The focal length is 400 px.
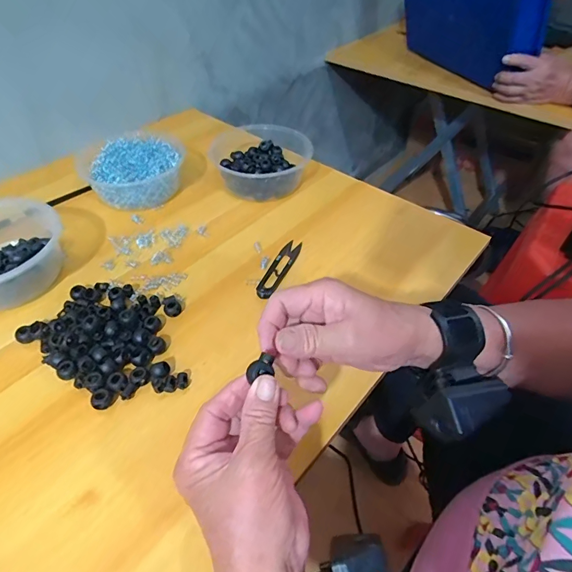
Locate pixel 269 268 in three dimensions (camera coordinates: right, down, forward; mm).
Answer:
(-19, -20, 454)

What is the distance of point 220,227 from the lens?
1.655 ft

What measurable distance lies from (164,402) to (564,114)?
776 millimetres

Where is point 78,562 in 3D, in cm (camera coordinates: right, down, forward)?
(-13.9, 18.6, 26.8)

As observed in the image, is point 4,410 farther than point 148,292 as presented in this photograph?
No

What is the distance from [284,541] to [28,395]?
0.27 m

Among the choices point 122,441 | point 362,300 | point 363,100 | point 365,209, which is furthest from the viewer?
point 363,100

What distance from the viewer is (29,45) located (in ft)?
1.72

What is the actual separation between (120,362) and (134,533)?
139mm

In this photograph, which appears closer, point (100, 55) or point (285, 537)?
point (285, 537)

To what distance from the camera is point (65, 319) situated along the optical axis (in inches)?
15.23

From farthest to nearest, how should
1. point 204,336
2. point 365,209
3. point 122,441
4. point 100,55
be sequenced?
point 100,55 > point 365,209 > point 204,336 > point 122,441

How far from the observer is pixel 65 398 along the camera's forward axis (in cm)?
34.6

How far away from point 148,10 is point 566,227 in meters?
0.68

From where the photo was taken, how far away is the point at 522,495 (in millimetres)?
270

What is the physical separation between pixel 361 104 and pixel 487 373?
0.95 m

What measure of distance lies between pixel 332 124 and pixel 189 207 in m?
0.71

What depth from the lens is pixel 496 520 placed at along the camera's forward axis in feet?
0.88

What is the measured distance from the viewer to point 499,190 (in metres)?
1.19

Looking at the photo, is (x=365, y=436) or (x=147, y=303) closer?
(x=147, y=303)

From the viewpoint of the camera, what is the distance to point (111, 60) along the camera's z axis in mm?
595

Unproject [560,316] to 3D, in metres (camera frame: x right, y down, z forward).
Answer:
(0.200, 0.022, 0.291)

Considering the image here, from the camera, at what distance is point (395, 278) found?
451mm
